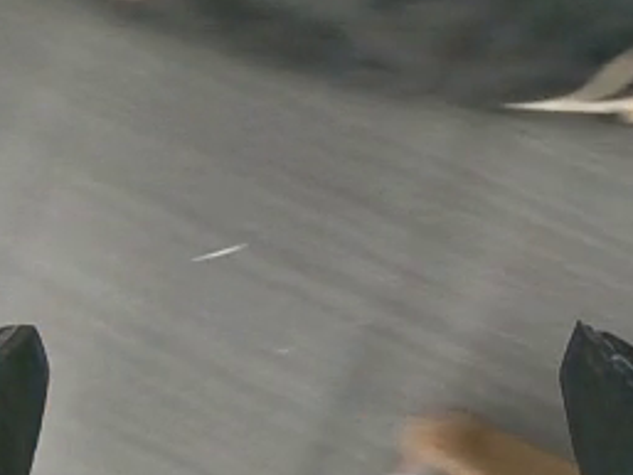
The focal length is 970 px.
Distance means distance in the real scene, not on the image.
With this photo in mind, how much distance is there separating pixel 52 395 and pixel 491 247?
23.6 centimetres

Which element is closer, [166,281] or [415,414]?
[415,414]

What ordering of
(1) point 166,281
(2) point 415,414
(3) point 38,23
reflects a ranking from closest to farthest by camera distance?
(2) point 415,414
(1) point 166,281
(3) point 38,23

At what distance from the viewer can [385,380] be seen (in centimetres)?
47.3

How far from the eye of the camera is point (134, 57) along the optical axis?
530 mm

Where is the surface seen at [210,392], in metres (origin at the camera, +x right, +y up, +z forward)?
(-0.053, -0.078, 0.486)

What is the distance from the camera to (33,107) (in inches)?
21.06

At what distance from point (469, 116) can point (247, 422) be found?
189 millimetres

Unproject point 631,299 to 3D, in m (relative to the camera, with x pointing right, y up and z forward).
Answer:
(0.150, -0.029, 0.461)

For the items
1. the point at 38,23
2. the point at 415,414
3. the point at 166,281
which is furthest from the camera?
the point at 38,23

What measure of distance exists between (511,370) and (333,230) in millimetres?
112

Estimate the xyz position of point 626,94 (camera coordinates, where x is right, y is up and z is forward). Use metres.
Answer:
(0.128, 0.059, 0.399)

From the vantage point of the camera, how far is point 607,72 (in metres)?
0.374

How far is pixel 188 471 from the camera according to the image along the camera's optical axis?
481mm

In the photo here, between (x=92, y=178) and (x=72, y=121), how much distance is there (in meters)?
0.035

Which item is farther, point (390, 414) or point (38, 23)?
point (38, 23)

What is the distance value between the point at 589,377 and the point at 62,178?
1.401 feet

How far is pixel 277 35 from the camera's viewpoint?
380mm

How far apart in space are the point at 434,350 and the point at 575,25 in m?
0.186

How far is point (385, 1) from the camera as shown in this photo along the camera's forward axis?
340 mm

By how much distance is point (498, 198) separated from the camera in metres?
0.481

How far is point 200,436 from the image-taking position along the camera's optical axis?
1.584 feet
